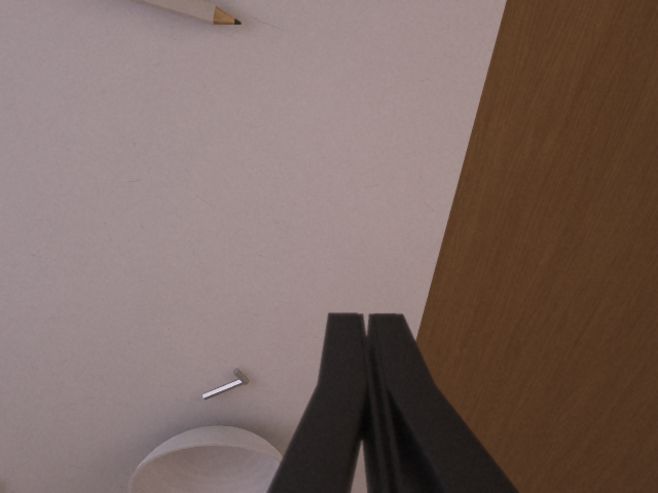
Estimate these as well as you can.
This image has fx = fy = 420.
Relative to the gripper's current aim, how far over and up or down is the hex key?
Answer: Left: 9.4 centimetres / down: 23.8 centimetres.
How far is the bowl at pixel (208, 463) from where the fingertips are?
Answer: 44.0 centimetres.
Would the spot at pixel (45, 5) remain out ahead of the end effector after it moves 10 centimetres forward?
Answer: Yes.
